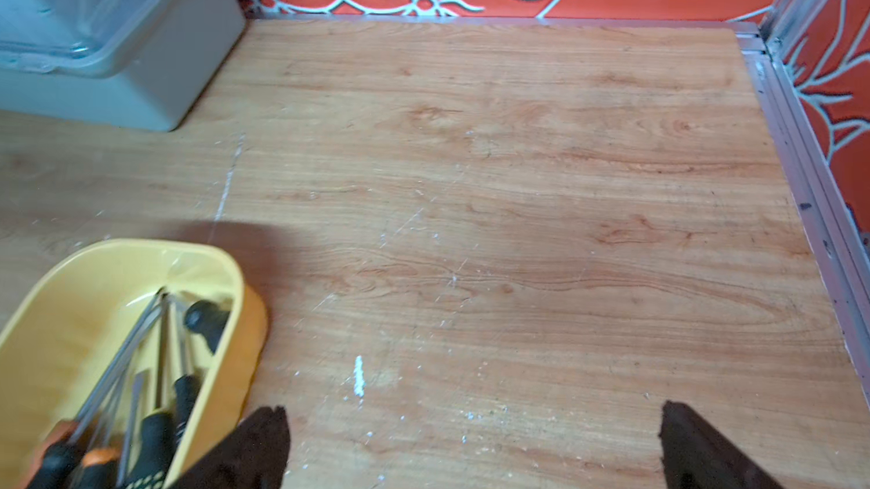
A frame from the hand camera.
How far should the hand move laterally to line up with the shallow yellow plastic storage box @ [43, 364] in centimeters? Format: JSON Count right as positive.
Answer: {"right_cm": -32.7}
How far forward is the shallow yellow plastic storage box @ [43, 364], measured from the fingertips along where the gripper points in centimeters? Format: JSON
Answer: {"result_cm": 15.0}
